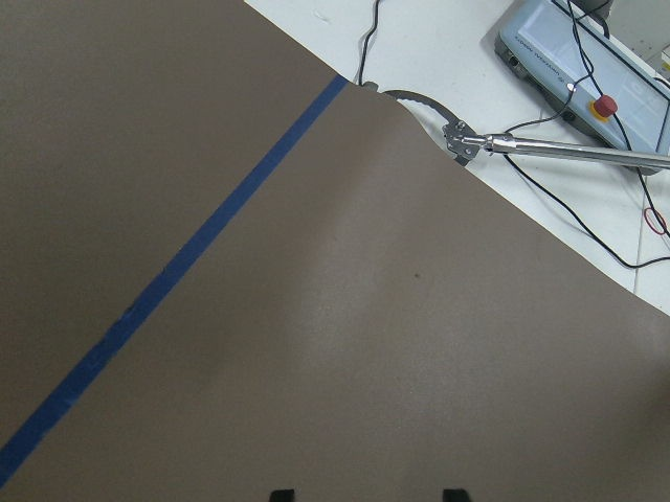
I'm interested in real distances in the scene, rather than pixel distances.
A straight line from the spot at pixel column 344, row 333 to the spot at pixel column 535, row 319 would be 15.1cm long.
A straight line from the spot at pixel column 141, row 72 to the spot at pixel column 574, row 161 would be 56.2cm long.
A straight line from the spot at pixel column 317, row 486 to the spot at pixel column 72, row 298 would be 14.8cm long.
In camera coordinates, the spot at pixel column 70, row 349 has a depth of 22.0cm.
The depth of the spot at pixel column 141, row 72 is 30.2cm.
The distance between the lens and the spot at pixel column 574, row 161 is 65.2cm.
